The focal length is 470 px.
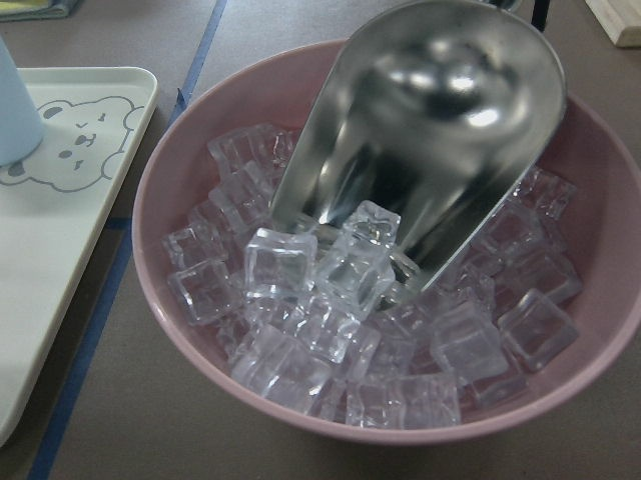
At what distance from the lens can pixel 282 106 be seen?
0.25m

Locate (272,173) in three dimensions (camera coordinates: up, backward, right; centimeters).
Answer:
(3.5, -23.3, -2.4)

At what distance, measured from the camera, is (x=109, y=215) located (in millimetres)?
310

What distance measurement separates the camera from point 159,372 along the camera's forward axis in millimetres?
246

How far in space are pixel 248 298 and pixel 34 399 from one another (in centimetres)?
14.2

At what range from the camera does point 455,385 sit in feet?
0.55

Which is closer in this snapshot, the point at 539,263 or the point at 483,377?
the point at 483,377

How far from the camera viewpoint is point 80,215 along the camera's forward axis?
31.0 cm

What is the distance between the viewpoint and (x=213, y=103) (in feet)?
0.74

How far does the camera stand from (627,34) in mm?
382

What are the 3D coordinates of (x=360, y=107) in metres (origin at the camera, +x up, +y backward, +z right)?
(0.060, -0.208, 0.017)

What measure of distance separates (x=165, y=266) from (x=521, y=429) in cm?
17.9

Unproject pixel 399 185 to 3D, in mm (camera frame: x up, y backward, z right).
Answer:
(25, -203, 34)

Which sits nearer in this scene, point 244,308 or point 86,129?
point 244,308

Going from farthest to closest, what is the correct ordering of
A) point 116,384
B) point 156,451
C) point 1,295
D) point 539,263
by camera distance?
point 1,295
point 116,384
point 156,451
point 539,263

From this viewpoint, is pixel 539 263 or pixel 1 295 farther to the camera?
pixel 1 295

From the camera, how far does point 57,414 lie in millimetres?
236

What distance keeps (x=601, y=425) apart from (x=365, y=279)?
0.455 feet

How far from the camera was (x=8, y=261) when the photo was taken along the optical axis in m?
0.29

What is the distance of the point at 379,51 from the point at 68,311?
0.22 m

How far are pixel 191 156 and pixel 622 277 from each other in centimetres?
18.9

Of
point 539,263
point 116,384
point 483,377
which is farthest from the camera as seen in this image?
point 116,384
